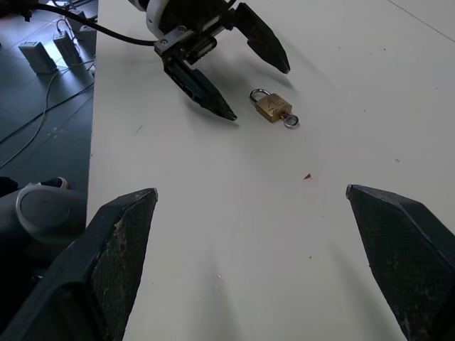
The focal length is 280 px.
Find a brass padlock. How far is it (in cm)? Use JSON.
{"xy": [272, 106], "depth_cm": 23.4}
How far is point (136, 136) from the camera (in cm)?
23.9
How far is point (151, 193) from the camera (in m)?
0.098
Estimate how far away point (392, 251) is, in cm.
7.6
